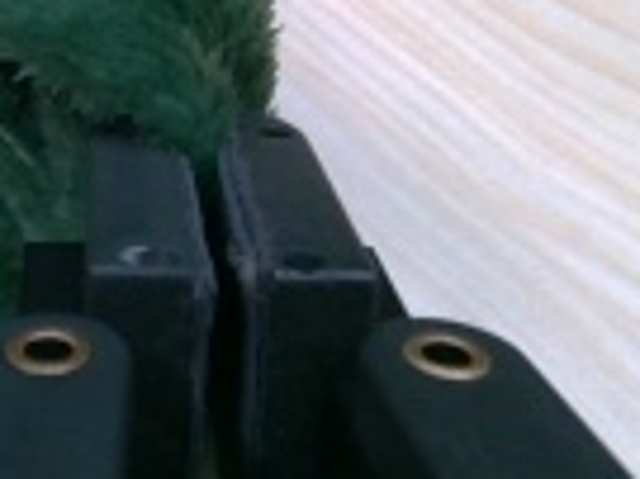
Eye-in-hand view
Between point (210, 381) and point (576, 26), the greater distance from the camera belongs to point (576, 26).
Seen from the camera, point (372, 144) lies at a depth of 0.252 metres.
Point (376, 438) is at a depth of 0.069 metres.
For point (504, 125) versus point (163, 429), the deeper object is point (504, 125).
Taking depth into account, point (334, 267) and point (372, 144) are 0.177 metres apart.
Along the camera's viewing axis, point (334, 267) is 0.077 metres out.
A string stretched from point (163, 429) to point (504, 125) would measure 0.196 metres.
